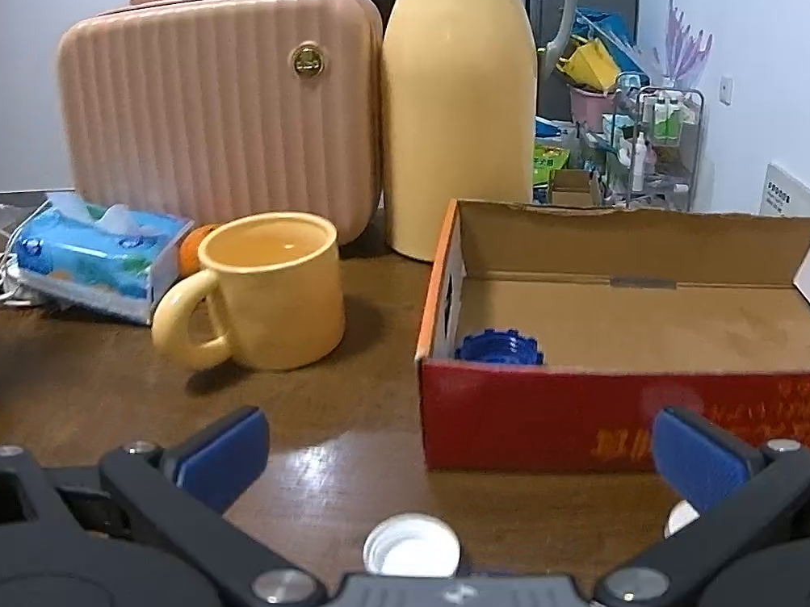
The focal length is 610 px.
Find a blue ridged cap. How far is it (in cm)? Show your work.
Pixel: (499, 349)
Endpoints: (460, 345), (539, 348)
Size in pixels = sqrt((539 - 460)^2 + (348 - 345)^2) = 79 px
Physical size ≈ 5.0 cm
Distance from the camera = focal length * physical size / size in pixels = 610 * 5.0 / 79 = 38.6 cm
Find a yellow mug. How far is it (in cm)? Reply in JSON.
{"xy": [270, 303], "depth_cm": 36.7}
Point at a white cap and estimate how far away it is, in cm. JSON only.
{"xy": [412, 543], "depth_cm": 24.9}
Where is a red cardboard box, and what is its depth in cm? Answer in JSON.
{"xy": [547, 418], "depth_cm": 28.8}
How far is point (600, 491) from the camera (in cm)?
29.6
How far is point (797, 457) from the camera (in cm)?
8.9
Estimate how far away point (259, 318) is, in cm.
37.0
